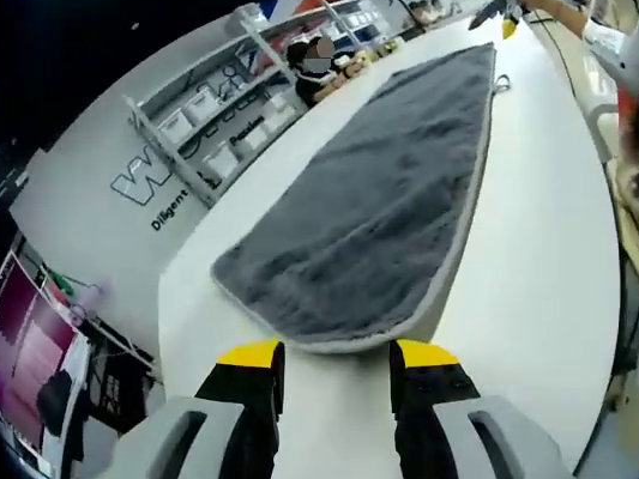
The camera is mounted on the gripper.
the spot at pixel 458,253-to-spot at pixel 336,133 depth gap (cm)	35.7
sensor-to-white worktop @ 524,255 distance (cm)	10.7
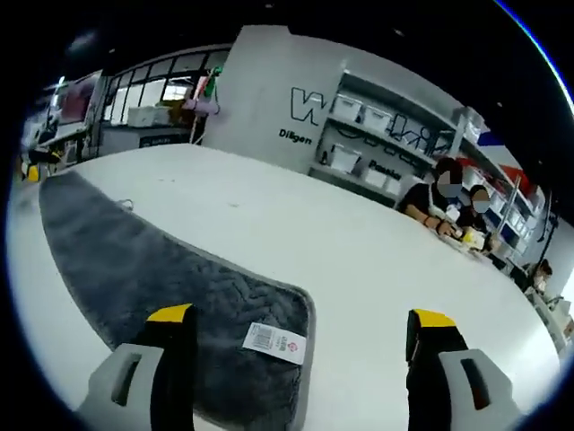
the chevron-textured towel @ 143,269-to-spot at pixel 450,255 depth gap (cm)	39.9
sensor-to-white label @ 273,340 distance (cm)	14.1
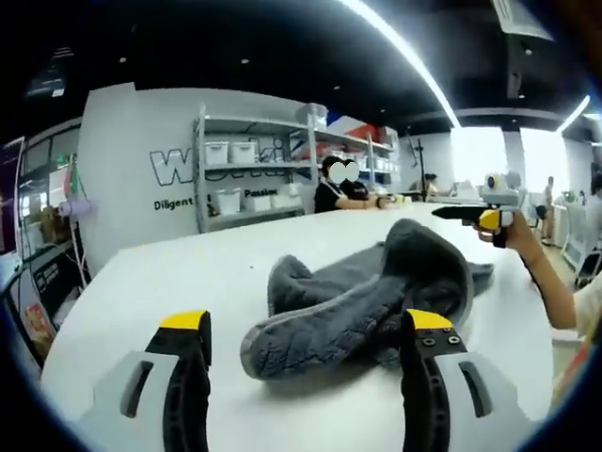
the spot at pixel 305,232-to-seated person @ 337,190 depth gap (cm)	87.7
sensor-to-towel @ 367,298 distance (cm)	19.1
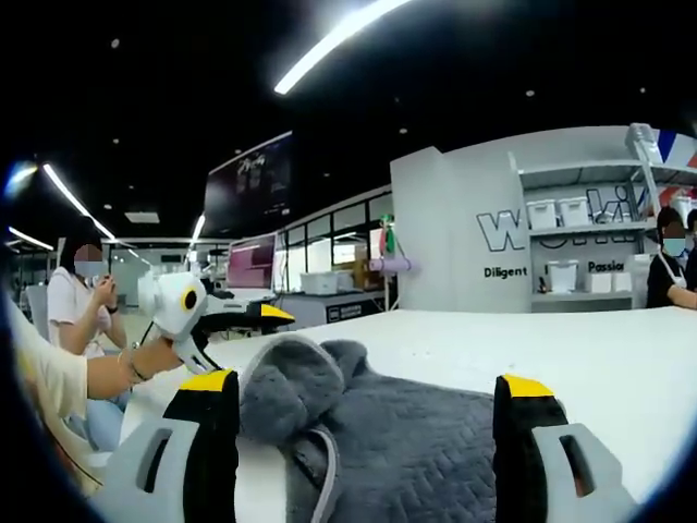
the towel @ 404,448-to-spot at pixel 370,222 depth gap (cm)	400.8
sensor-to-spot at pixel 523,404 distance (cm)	6.7
